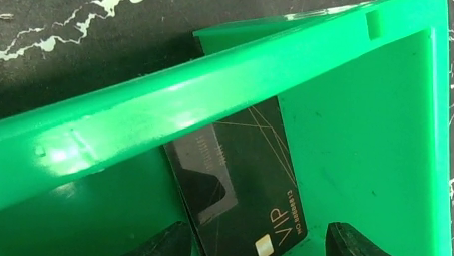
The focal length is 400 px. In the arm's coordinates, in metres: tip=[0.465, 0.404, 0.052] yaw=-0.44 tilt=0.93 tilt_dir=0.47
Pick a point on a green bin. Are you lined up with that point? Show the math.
Green bin: at (384, 120)
Spot straight below the gripper: (224, 215)
Offset right in the image ≈ 0.025 m
Offset up in the image ≈ 0.041 m
Image right, in the arm's axes = (cos(yaw), sin(yaw)) = (cos(-0.44), sin(-0.44)) = (0.905, -0.426)
Image up, in the arm's axes = (-sin(yaw), cos(yaw)) = (0.426, 0.905)
Move = offset right * image right + offset up * image up = 0.025 * (0.905, -0.426) + 0.041 * (0.426, 0.905) = (0.040, 0.026) m
Target = tip + move = (0.465, 0.404) + (0.040, 0.026) = (0.505, 0.430) m
Distance to move = sqrt(0.040^2 + 0.026^2) = 0.048 m
Lined up (within 0.02 m)? 0.048 >= 0.02, so no
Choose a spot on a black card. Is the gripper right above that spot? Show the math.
Black card: at (237, 191)
Spot straight below the gripper: (224, 215)
Offset right in the image ≈ 0.006 m
Offset up in the image ≈ 0.010 m
Image right, in the arm's axes = (cos(yaw), sin(yaw)) = (cos(-0.44), sin(-0.44)) = (0.905, -0.426)
Image up, in the arm's axes = (-sin(yaw), cos(yaw)) = (0.426, 0.905)
Move = offset right * image right + offset up * image up = 0.006 * (0.905, -0.426) + 0.010 * (0.426, 0.905) = (0.010, 0.006) m
Target = tip + move = (0.465, 0.404) + (0.010, 0.006) = (0.475, 0.410) m
Distance to move = sqrt(0.010^2 + 0.006^2) = 0.012 m
Lined up (within 0.02 m)? 0.012 < 0.02, so yes
